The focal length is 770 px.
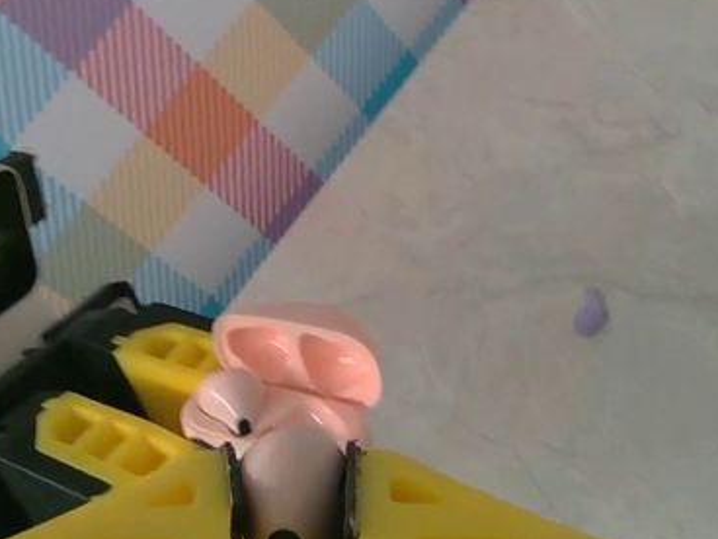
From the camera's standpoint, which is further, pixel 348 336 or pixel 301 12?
pixel 301 12

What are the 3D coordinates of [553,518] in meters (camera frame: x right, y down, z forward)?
(0.103, 0.132, 0.433)

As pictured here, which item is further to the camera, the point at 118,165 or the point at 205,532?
the point at 118,165

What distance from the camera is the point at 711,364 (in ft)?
1.397

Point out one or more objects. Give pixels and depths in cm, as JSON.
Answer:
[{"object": "open case", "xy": [295, 366], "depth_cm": 18.7}, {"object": "tiny purple earbud", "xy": [590, 313], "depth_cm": 48.6}]

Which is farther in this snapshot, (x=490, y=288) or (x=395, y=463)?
(x=490, y=288)

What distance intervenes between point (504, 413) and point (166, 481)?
42.7cm

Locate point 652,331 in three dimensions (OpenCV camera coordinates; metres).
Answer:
(0.166, 0.034, 0.457)

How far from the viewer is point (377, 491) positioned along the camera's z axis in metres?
0.081

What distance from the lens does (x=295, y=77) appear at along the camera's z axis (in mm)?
788

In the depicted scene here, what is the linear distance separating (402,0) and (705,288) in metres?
0.506

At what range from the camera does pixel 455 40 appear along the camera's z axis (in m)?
0.770

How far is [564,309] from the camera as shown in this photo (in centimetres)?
50.4

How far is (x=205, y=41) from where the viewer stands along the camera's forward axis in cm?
72.5

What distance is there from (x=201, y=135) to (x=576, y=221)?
0.387m

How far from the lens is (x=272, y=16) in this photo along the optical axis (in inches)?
29.66

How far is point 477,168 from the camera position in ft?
2.084

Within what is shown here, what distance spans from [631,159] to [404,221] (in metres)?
0.191
